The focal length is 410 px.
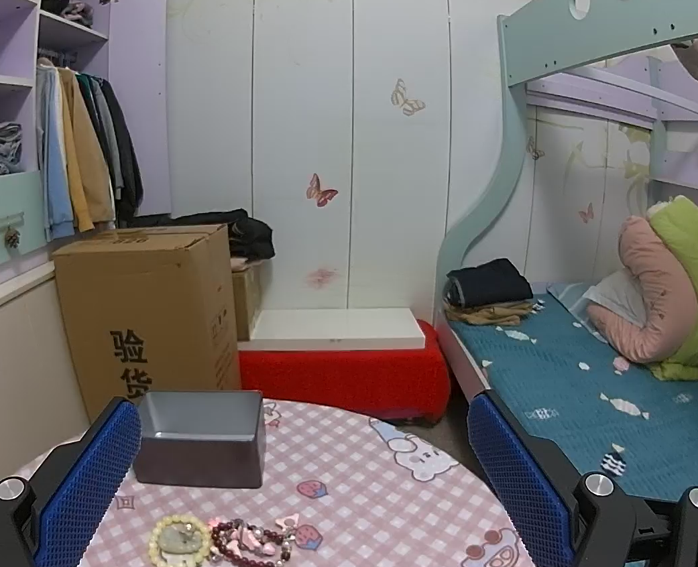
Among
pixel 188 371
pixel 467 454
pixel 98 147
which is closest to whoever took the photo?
pixel 188 371

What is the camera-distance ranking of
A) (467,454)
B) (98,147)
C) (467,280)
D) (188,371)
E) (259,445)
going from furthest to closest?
1. (467,280)
2. (467,454)
3. (98,147)
4. (188,371)
5. (259,445)

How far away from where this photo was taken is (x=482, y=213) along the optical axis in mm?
1688

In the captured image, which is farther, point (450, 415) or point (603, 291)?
point (450, 415)

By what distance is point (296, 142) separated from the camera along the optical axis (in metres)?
1.590

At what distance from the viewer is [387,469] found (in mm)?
433

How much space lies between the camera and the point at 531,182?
1.670m

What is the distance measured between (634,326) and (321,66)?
5.061 feet

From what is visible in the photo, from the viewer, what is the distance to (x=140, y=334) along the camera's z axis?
100.5 cm

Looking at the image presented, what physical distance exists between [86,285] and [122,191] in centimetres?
56.6

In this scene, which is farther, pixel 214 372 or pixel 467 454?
pixel 467 454

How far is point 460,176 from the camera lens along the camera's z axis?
1.662m

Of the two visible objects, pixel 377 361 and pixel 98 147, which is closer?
pixel 98 147

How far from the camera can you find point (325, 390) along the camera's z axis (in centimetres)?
149.7

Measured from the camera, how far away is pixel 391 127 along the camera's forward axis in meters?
1.592

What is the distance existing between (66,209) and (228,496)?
1075mm

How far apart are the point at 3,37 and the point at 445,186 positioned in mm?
1789

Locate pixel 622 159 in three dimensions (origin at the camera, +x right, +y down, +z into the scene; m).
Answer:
(1.357, -0.594, 1.641)

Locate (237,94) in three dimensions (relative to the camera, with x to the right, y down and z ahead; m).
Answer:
(-0.435, -0.771, 1.510)

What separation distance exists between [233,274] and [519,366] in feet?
3.297

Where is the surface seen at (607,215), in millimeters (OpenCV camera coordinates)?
(1273, -327, 1720)

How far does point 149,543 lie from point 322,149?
1.527m

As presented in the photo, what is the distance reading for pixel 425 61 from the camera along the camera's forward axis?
4.958 ft
